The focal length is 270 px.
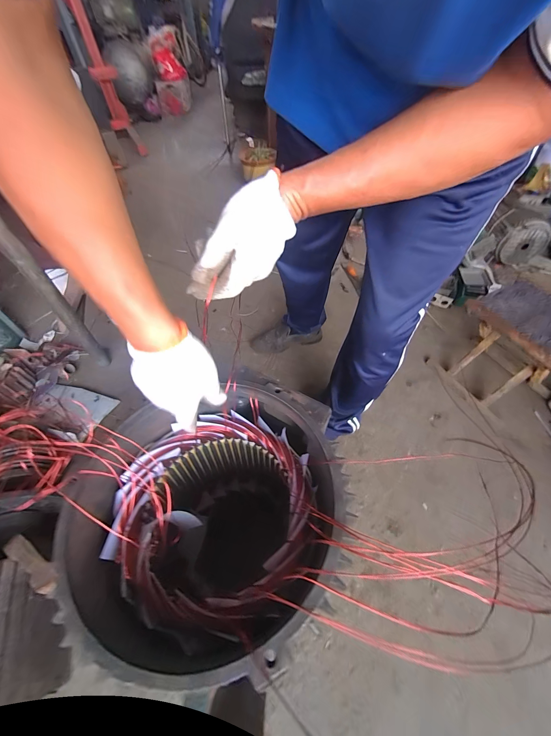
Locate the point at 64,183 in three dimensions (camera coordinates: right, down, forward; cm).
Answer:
(-16.8, -14.7, 21.8)

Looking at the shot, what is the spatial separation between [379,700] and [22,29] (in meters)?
1.01

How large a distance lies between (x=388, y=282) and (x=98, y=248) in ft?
1.26

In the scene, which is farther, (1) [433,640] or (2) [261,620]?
(1) [433,640]

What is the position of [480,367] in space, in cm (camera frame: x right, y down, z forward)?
(77.5, -0.2, 103.2)

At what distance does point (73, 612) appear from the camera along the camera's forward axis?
277 mm

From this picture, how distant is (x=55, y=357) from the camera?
1093mm

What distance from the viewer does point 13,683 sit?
43.1cm

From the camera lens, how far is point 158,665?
0.983 ft

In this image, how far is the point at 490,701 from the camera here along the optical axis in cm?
51.7

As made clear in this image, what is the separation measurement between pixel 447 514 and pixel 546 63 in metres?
0.84

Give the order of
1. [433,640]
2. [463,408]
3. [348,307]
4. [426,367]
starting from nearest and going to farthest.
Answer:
1. [433,640]
2. [463,408]
3. [426,367]
4. [348,307]

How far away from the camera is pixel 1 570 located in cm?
49.6

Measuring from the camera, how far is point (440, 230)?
0.37 metres

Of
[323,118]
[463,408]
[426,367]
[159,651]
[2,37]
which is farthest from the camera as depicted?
[426,367]

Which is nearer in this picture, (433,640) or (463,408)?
(433,640)

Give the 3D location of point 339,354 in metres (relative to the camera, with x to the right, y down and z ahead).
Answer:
(0.166, -0.035, 0.707)

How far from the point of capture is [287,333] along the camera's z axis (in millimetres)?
1035

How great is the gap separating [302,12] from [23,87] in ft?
1.22

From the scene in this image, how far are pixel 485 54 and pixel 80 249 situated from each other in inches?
12.97

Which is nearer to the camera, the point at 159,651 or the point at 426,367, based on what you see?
the point at 159,651

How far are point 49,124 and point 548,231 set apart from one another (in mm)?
1742

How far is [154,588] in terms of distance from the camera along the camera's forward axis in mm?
351
